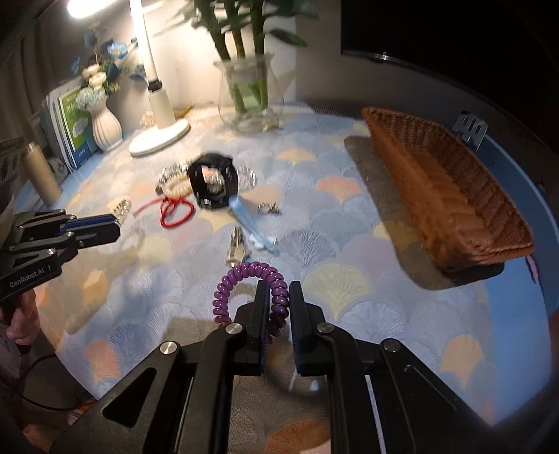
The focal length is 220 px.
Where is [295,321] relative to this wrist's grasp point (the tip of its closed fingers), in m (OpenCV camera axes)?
(0.006, 0.001, -0.044)

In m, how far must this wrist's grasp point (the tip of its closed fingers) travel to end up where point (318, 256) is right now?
0.08

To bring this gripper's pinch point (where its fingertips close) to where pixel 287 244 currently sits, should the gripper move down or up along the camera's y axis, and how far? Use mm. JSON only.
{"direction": "up", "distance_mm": 25}

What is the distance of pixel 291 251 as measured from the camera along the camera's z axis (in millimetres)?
201

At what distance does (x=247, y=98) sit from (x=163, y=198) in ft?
0.79

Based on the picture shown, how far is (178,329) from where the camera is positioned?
6.14 inches

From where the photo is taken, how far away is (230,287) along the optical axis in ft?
0.45

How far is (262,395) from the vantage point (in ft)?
0.40

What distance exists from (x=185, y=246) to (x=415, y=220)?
256 mm

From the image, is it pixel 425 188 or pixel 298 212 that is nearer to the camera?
pixel 425 188

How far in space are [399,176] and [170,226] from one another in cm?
28.5

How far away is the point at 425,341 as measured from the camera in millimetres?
132

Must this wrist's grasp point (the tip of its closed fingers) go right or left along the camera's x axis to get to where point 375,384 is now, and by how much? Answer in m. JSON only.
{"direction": "right", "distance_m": 0.033}

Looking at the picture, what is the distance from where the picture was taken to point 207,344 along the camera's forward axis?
0.07 m

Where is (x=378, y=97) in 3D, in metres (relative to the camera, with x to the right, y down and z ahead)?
(0.229, -0.310, 0.382)

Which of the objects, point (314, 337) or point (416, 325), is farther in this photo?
point (416, 325)

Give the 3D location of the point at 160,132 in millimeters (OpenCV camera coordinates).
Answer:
(-283, -238, 417)

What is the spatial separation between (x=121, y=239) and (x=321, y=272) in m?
0.25

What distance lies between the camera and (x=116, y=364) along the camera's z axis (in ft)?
0.41

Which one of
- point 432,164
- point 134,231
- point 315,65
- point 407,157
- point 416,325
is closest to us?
point 416,325

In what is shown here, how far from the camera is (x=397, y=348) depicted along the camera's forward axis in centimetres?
6.2

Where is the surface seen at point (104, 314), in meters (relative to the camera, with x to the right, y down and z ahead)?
(-0.185, 0.087, 0.159)

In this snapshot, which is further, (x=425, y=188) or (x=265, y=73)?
(x=265, y=73)

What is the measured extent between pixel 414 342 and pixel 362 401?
0.14 meters

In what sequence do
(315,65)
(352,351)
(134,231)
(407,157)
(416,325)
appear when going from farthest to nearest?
(315,65)
(134,231)
(407,157)
(416,325)
(352,351)

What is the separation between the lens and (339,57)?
33.7cm

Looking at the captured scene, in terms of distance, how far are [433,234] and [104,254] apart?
37.6cm
